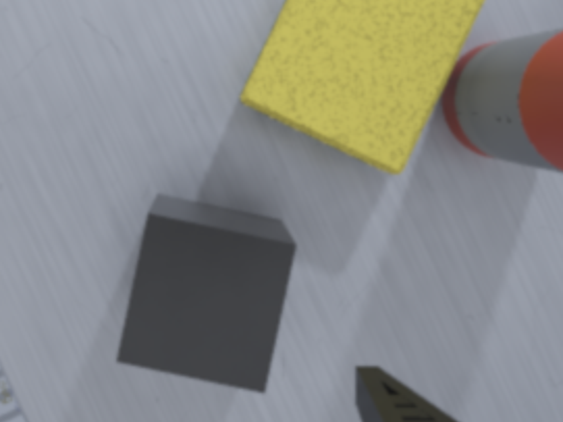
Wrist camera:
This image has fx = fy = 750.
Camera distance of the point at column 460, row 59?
27.0 cm

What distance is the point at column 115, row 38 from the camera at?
25.8 cm

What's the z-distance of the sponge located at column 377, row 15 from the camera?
23.9 cm

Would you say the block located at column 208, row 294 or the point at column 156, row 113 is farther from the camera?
The point at column 156, row 113

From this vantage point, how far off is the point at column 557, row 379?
29.3 cm

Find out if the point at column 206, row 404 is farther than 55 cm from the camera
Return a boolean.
False

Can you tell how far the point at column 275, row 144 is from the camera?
27.0 cm

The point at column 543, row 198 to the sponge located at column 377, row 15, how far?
9.6 cm

